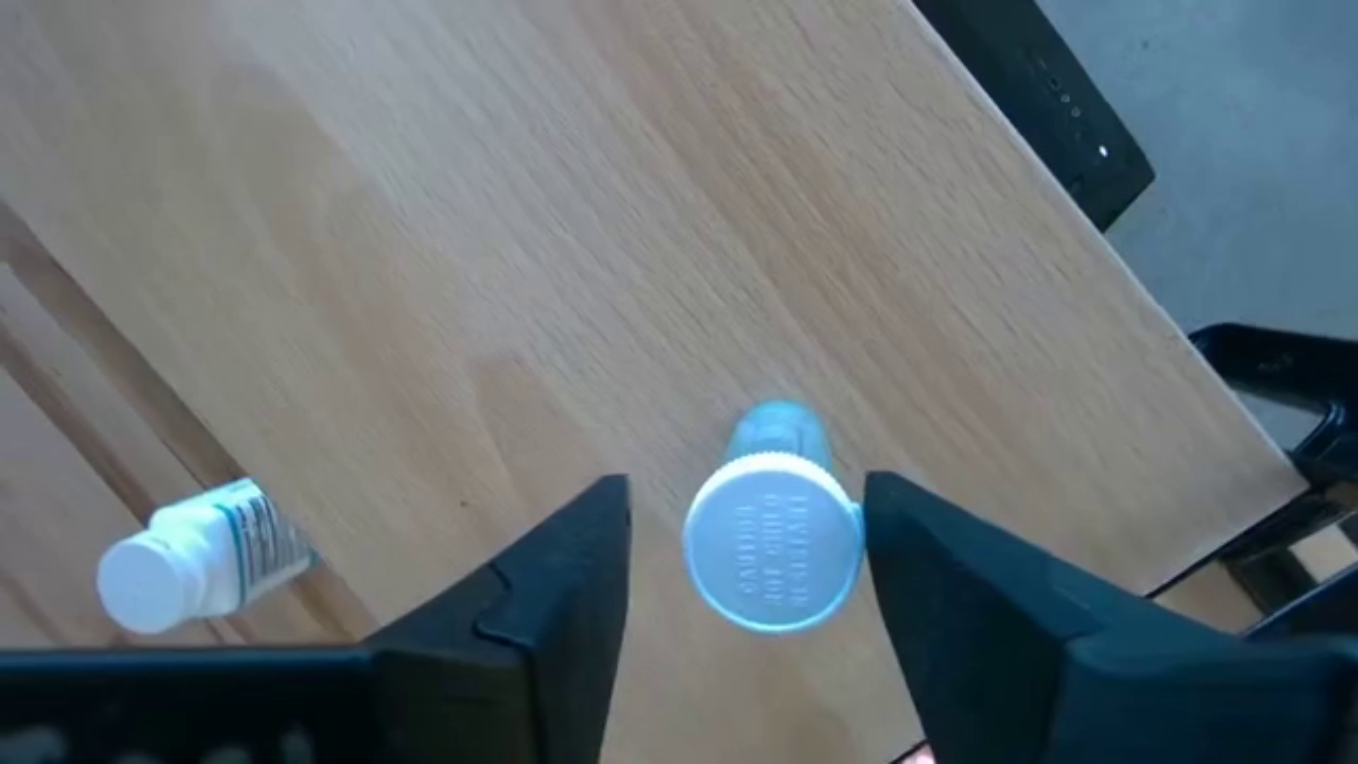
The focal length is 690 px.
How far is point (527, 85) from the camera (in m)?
0.16
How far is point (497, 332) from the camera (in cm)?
16.7
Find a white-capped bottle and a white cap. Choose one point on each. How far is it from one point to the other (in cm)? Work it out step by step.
White-capped bottle: at (219, 550), depth ≈ 28.7 cm
White cap: at (775, 518), depth ≈ 9.9 cm
Gap across the image ≈ 21.7 cm
Depth gap = 28.7 − 9.9 = 18.8 cm
Straight-line distance = √(gap across the image² + depth gap²) = √(21.7² + 18.8²) = 28.7 cm
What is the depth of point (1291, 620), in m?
0.12
